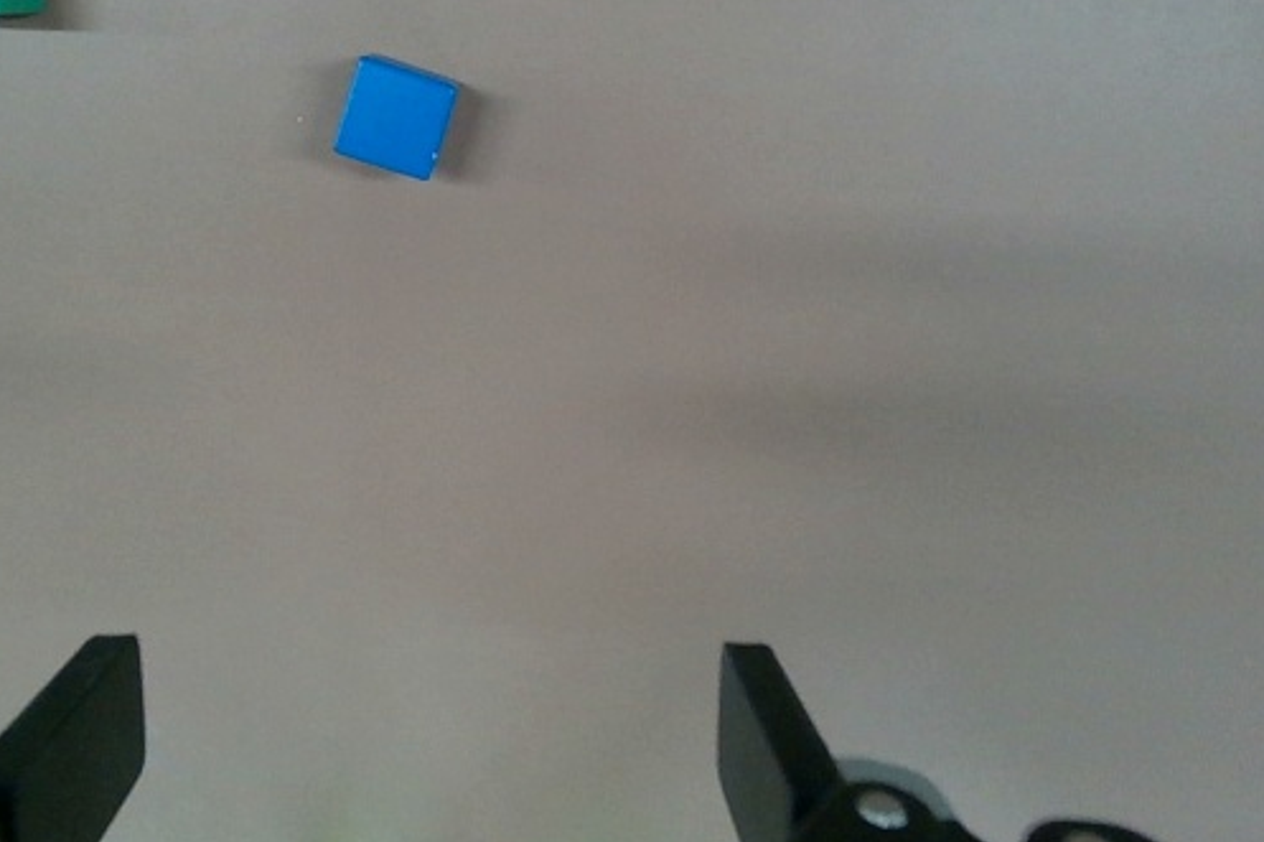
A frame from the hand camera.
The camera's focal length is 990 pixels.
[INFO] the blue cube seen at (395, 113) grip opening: 5.0 cm.
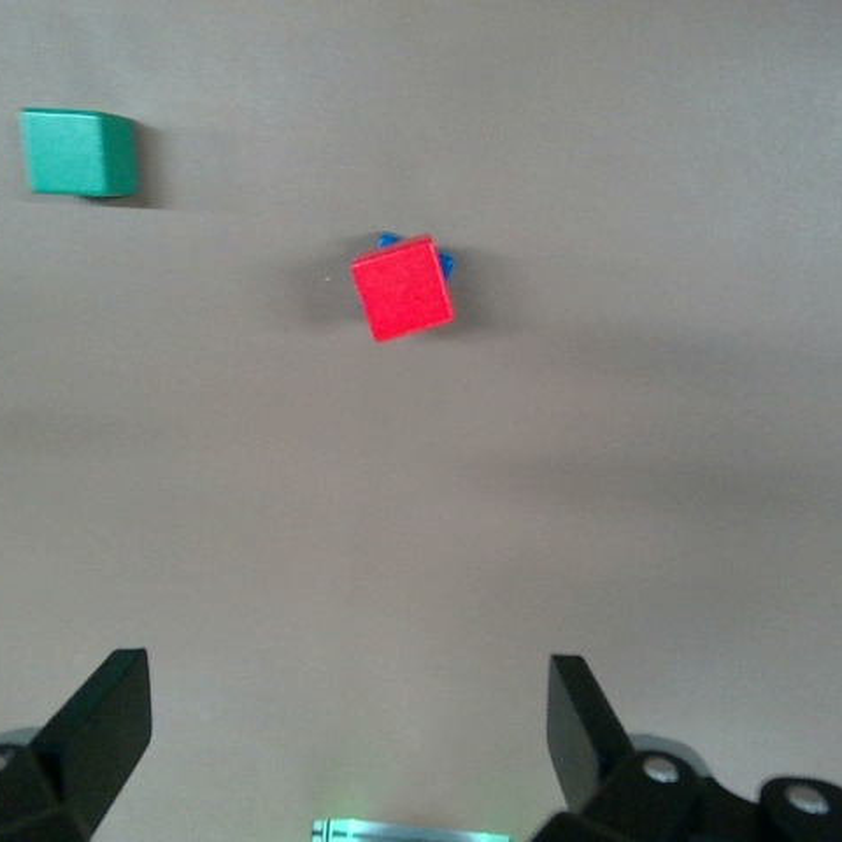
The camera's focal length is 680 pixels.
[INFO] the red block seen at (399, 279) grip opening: 4.9 cm.
